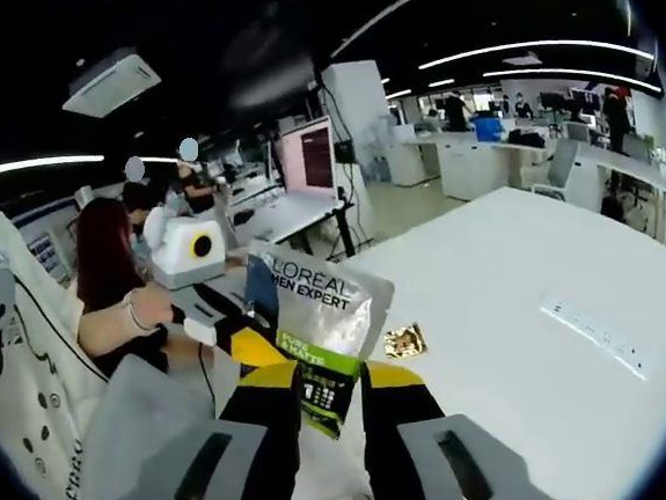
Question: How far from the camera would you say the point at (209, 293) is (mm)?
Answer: About 227mm.

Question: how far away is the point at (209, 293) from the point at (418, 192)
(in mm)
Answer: I'd say 3309mm.

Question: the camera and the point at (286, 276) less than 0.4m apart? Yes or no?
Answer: yes

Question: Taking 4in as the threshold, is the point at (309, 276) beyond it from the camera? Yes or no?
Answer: yes

